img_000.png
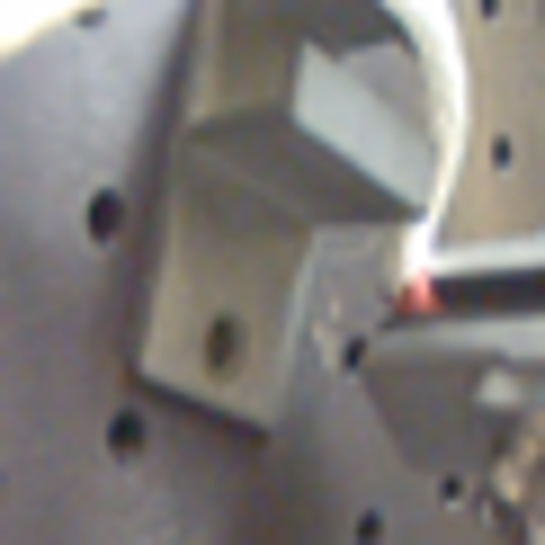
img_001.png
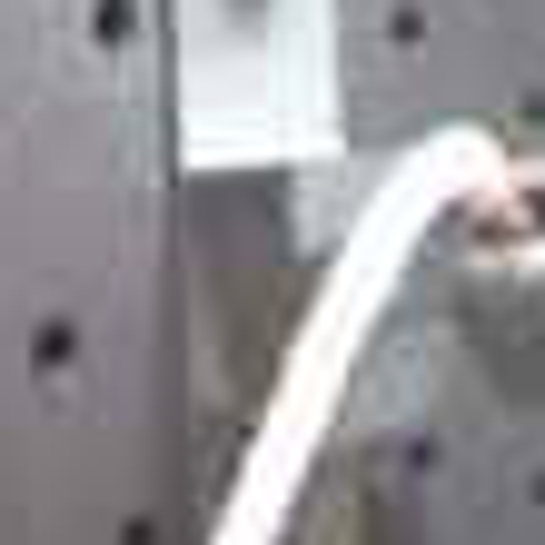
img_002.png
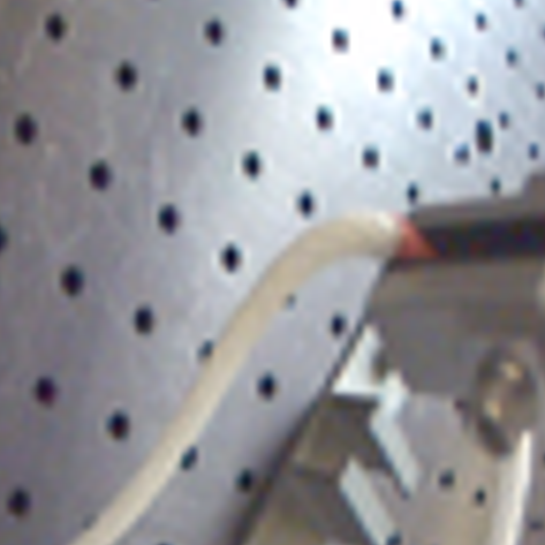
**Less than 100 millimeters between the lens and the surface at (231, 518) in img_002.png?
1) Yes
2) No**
2) No

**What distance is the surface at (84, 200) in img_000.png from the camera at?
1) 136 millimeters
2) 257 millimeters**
1) 136 millimeters

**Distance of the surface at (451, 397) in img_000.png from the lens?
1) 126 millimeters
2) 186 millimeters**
1) 126 millimeters

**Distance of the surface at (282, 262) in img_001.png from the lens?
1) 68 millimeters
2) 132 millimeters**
2) 132 millimeters

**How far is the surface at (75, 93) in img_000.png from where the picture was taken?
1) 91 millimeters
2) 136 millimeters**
2) 136 millimeters

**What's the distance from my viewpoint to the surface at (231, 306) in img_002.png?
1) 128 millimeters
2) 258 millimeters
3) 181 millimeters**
2) 258 millimeters

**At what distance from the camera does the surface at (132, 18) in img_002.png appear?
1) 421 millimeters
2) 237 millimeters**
2) 237 millimeters

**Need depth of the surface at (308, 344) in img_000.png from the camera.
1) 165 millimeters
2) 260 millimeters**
1) 165 millimeters

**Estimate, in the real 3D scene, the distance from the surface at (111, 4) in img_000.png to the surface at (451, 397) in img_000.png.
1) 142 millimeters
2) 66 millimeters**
2) 66 millimeters

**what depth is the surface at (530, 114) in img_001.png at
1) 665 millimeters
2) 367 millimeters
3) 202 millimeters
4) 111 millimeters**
3) 202 millimeters

